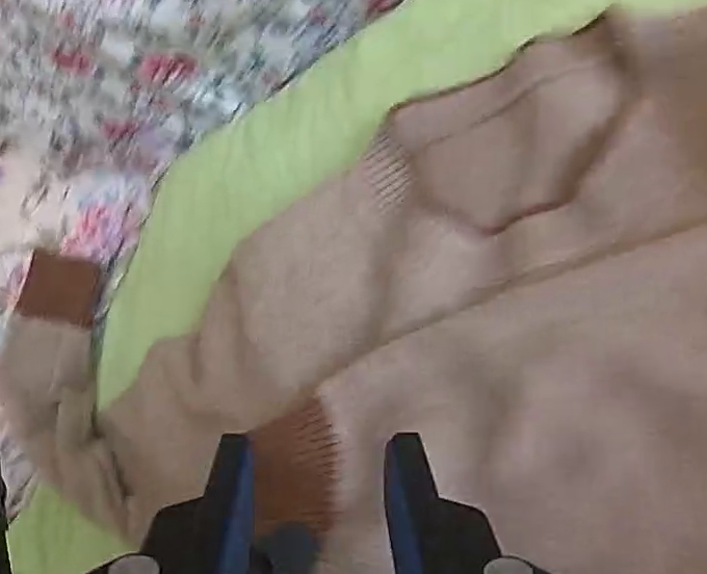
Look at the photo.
How much distance separates the camera from the spot at 20,328 in centimeters?
56
How much distance separates the camera from the spot at 14,505 in centimeters?
57
How much distance separates the camera from the spot at 279,23 in centimeters?
47
How much distance separates the camera from the spot at 350,341 in centimeters?
31
How much distance separates the camera from the spot at 194,562 in centimeters?
8
How much distance separates the camera from the spot at 486,237 in centimeters?
29
depth from camera for the spot at 586,48
Measure in centimeters.
27
